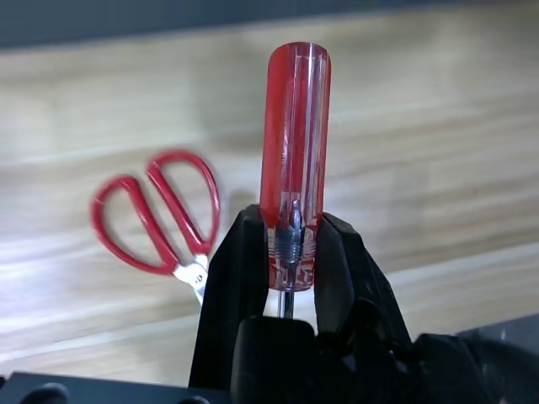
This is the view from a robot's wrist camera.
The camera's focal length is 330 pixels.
<question>Please estimate the real-world length of the screwdriver at <294, 159>, taking its longest visible dimension. (in cm)</question>
<answer>9.3</answer>
<question>Edge to edge, how wide is the screwdriver at <294, 159>? (in cm)</question>
<answer>2.4</answer>
<question>Give me the depth of the red scissors at <174, 204>. (in cm)</question>
<answer>25.8</answer>
